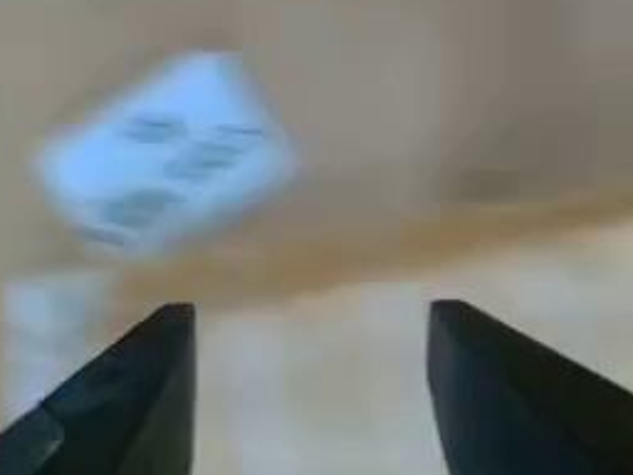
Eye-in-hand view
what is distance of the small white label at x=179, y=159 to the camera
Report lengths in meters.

0.188 m

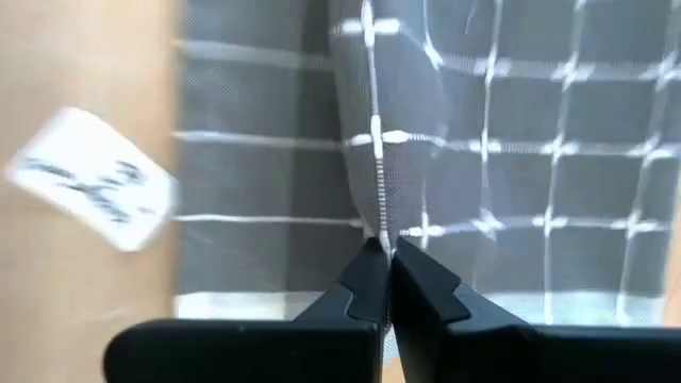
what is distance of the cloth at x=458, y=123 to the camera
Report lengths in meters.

0.144 m

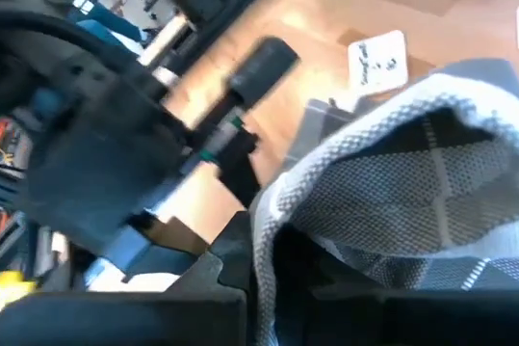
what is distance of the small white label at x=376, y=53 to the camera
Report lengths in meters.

0.217 m

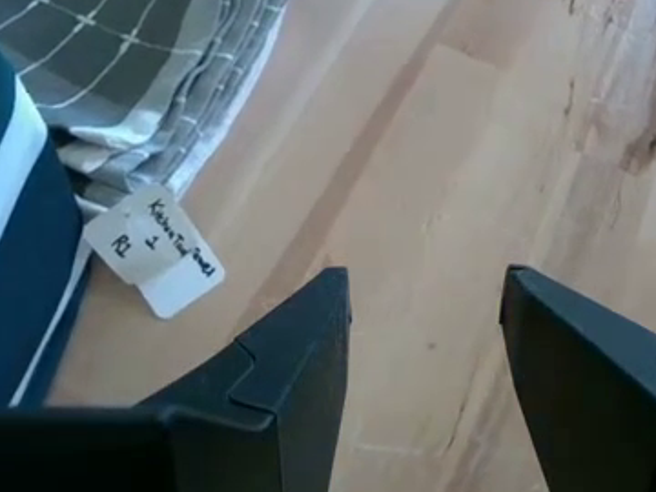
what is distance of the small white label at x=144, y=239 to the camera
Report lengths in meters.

0.262 m

